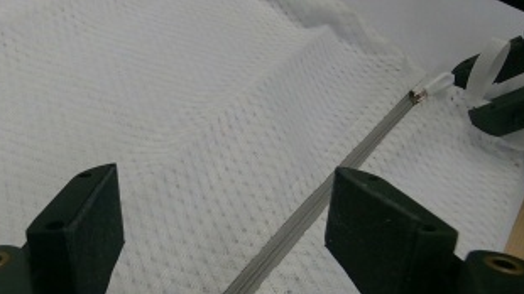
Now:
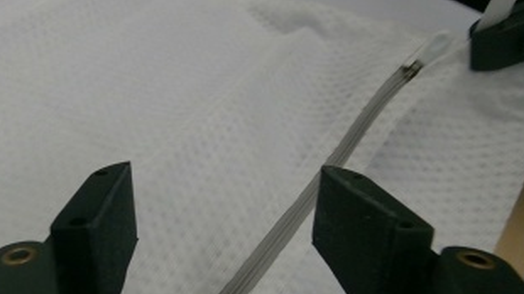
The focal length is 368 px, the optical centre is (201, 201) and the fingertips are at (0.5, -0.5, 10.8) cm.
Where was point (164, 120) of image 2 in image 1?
[185, 107]
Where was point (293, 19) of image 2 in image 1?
[315, 14]
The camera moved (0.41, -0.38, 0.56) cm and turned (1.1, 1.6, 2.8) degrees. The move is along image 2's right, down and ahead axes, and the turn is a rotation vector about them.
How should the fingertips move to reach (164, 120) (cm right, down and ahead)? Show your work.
Match in image 1: (185, 107)
Lens distortion: small
Corrected for the turn = (185, 107) rotated by (-1.1, -1.6, -2.8) degrees = (170, 115)
Parallax in x = 170 − 164 = 6 px, too small to triangulate
Depth ≈ 21.9 cm
Right of the camera = (x − centre x) × depth / focal length = (164 − 201) × 21.9 / 368 = -2.2 cm
Down from the camera = (y − centre y) × depth / focal length = (120 − 201) × 21.9 / 368 = -4.8 cm
From the fingertips = (right, down, depth) − fingertips = (-2.2, -4.8, 21.9) − (0.5, -0.5, 10.8) = (-2.7, -4.3, 11.1) cm
Would the fingertips close on that exact spot? no
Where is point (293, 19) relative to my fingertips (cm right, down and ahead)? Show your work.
Match in image 1: (315, 14)
Lens distortion: small
Corrected for the turn = (315, 14) rotated by (-1.1, -1.6, -2.8) degrees = (294, 19)
Parallax in x = 294 − 293 = 1 px, too small to triangulate
Depth ≈ 29.0 cm
Right of the camera ≈ 7.3 cm
Down from the camera ≈ -14.5 cm
From the fingertips = (right, down, depth) − fingertips = (7.3, -14.5, 29.0) − (0.5, -0.5, 10.8) = (6.8, -14.0, 18.2) cm
Would the fingertips close on that exact spot? no
